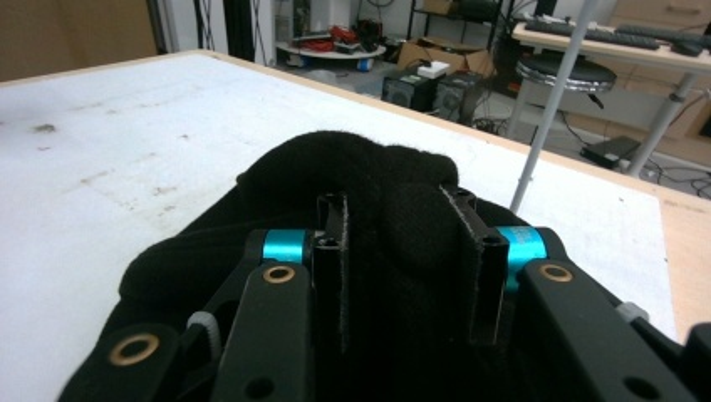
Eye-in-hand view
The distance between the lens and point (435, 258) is 8.8 cm.
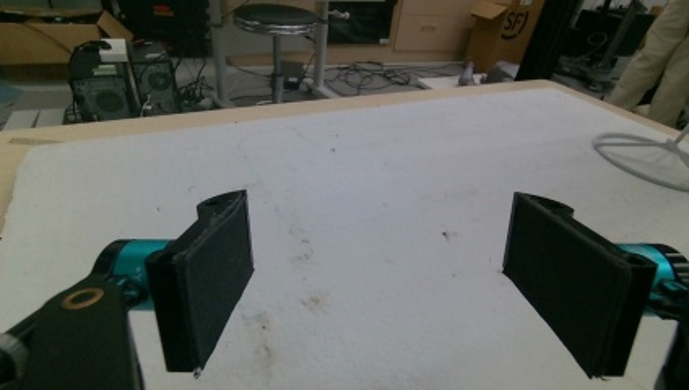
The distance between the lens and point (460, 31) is 302.8 cm.
